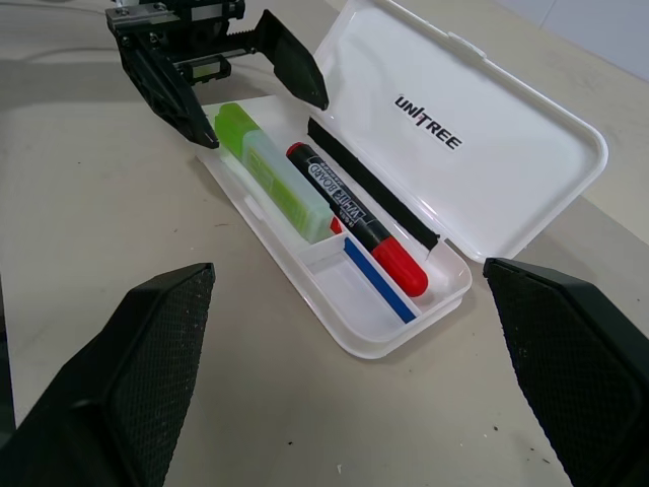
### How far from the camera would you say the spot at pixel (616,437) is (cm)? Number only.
6.0

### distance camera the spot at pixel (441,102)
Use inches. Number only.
10.5

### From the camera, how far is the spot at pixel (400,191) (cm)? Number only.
27.8

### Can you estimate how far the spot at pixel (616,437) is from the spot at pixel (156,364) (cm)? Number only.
7.4

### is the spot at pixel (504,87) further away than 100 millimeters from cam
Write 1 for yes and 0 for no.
1

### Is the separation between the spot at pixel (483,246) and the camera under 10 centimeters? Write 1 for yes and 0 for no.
0

